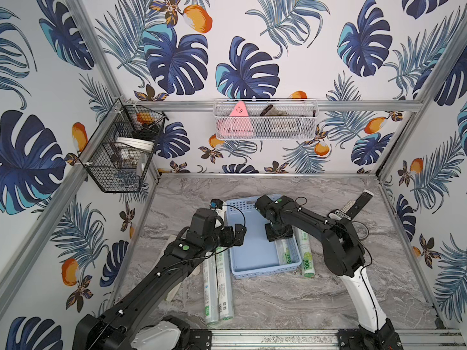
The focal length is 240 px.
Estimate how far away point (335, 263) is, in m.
0.596
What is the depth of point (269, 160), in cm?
122.5
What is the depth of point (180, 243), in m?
0.590
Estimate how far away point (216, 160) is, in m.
1.238
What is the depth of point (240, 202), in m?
1.040
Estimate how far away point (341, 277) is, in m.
0.627
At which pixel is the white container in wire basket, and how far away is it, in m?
(139, 154), 0.819 m
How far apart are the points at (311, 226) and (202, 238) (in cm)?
29.0
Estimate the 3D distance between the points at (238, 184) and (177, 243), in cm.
65.7
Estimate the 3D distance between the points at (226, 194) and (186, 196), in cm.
19.7
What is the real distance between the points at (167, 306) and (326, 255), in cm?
59.1
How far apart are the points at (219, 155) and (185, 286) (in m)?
0.642
